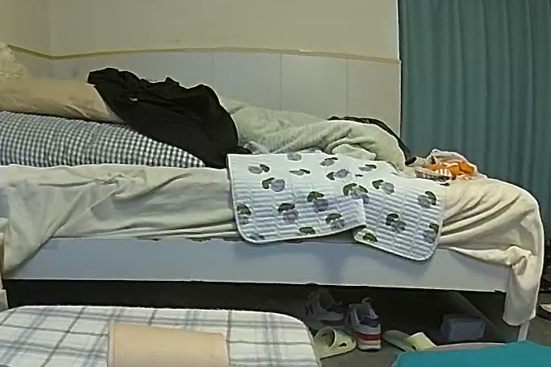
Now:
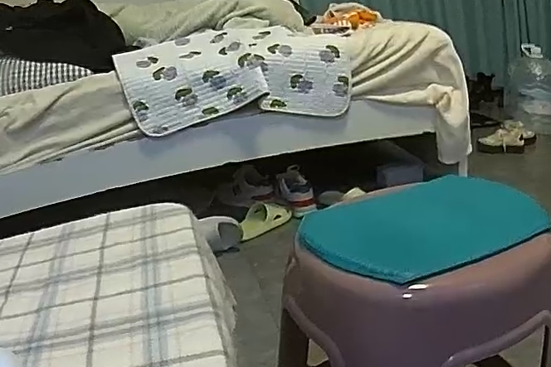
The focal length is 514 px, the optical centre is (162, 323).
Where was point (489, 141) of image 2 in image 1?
[550, 308]
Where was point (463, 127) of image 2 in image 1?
[532, 293]
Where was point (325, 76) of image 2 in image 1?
[418, 220]
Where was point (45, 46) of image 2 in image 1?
[164, 127]
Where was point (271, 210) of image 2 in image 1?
[338, 337]
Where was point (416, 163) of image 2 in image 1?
[481, 319]
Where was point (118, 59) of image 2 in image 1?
[232, 158]
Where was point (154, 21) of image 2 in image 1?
[267, 127]
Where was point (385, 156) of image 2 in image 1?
[453, 306]
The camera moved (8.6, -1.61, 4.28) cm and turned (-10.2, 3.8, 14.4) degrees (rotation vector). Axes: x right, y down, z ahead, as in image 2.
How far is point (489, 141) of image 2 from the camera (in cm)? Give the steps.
Match in image 1: (550, 308)
Lens distortion: too large to triangulate
Depth by eye ≈ 185.2 cm
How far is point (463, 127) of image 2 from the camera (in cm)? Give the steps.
Match in image 1: (532, 293)
Lens distortion: too large to triangulate
Depth by eye ≈ 134.7 cm
